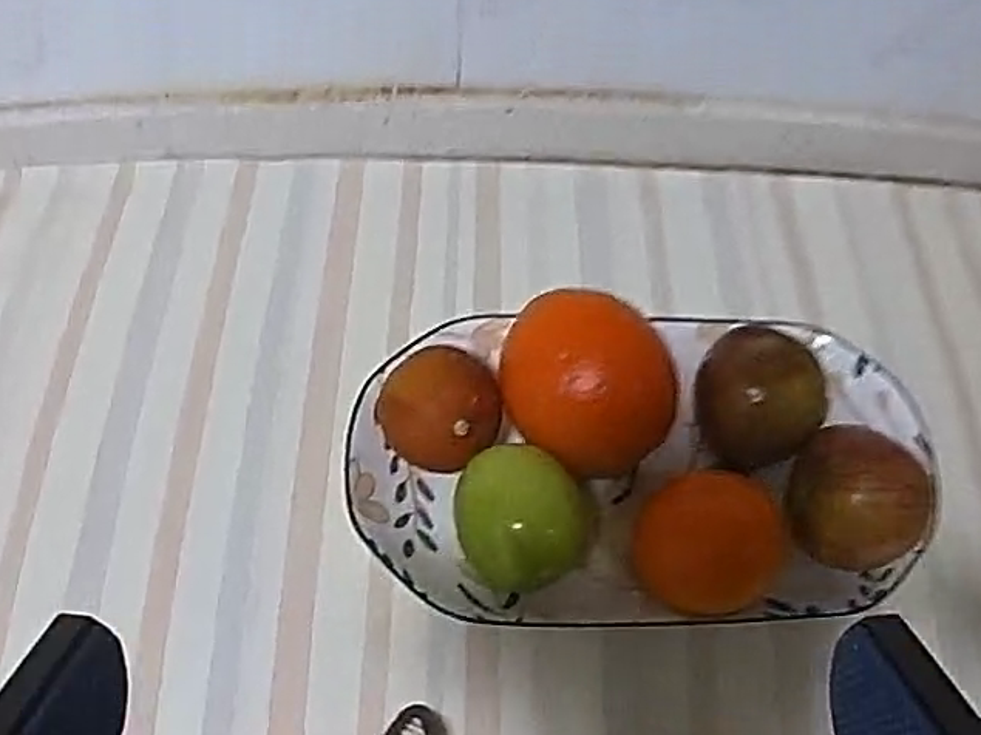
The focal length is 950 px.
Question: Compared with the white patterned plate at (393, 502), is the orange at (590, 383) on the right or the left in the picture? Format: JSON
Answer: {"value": "right"}

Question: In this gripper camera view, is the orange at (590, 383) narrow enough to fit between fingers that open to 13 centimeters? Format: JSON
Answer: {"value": true}

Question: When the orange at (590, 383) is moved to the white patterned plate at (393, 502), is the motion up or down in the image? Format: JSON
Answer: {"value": "down"}

